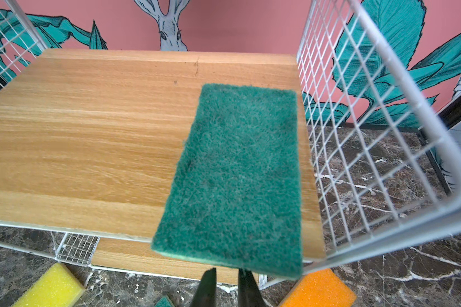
To pick up the dark green sponge, how wide is it across, in inches?
Answer:
3 inches
